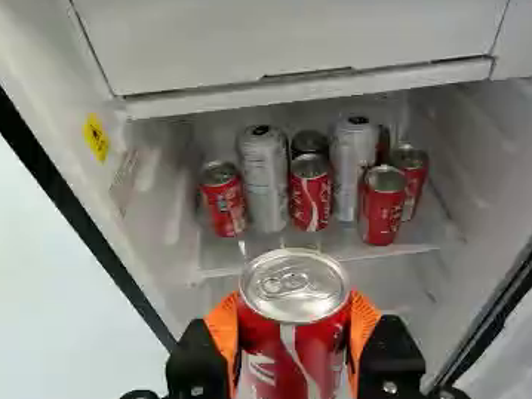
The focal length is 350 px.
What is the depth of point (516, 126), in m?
0.36
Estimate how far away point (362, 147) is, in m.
0.44
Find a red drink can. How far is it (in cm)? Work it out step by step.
Location: (311, 180)
Edge pixels: (310, 155), (310, 230)
Size in pixels = 230 − 155 = 75 px
Actual size ≈ 10.2 cm
Depth = focal length × actual size ÷ size in pixels = 350 × 10.2 ÷ 75 = 47.6 cm
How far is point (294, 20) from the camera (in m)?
0.26
